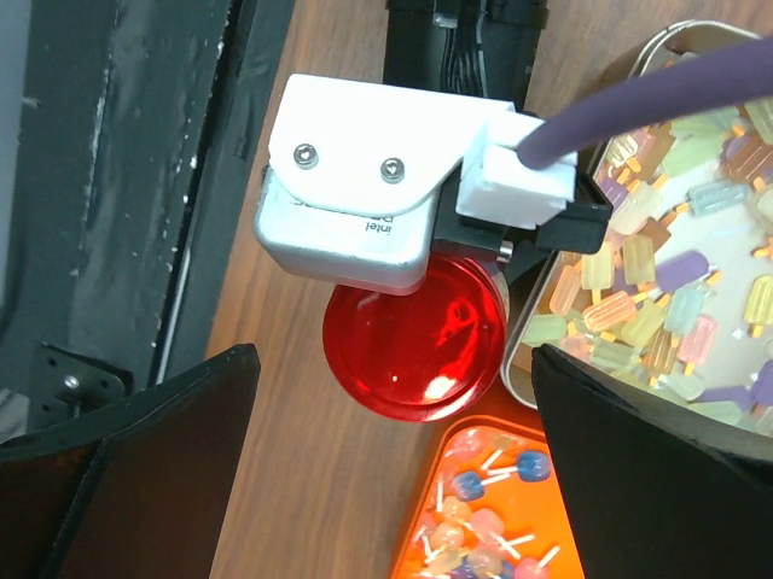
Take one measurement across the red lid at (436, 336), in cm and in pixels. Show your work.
Real span ≈ 6.0 cm
Opposite edges: (332, 370), (503, 315)
Apparent span = √((503 - 332)² + (370 - 315)²) = 180 px
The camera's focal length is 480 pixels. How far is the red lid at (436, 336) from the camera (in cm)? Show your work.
Depth = focal length · real span / apparent span = 480 · 6.0 / 180 = 16.0 cm
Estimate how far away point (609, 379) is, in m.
0.11
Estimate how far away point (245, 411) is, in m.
0.14
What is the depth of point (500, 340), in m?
0.15
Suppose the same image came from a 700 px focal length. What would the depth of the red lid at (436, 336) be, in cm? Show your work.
Depth = focal length · real span / apparent span = 700 · 6.0 / 180 = 23.3 cm
